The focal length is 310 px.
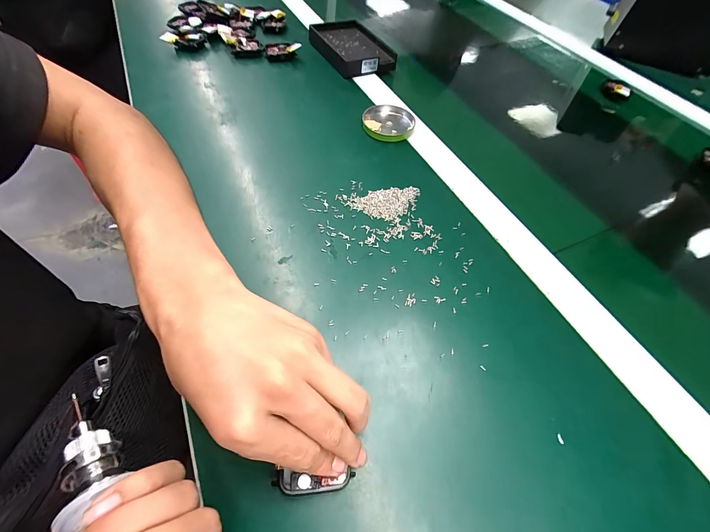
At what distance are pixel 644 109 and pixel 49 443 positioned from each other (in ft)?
3.123

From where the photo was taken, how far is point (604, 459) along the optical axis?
20.7cm

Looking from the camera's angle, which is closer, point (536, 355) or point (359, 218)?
point (536, 355)

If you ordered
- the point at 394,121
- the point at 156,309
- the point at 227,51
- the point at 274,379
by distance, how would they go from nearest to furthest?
the point at 274,379 < the point at 156,309 < the point at 394,121 < the point at 227,51

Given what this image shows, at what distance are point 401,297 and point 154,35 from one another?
1.044 m

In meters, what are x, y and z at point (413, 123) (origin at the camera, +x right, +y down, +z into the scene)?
(0.075, -0.180, 0.394)

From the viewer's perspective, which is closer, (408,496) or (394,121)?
(408,496)

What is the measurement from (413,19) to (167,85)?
2.397 ft

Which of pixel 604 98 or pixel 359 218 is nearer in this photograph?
pixel 359 218

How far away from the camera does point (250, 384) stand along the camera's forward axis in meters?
0.136

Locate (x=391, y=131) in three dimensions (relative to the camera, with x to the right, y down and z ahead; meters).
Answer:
(0.046, -0.168, 0.389)

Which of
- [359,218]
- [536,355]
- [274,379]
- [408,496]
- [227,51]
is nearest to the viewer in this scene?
[274,379]

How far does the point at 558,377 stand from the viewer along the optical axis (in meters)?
0.232

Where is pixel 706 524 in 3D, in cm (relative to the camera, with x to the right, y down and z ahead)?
(21.5, 15.8, 19.1)

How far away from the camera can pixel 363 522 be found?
184mm

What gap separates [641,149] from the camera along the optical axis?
72.5 cm

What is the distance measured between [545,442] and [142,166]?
0.350 metres

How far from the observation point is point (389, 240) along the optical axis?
11.73 inches

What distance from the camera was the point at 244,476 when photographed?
19.8 cm

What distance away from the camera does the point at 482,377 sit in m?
0.235

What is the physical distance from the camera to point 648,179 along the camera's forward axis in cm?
80.5

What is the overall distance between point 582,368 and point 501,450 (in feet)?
0.297

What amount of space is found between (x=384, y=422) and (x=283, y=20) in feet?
2.037
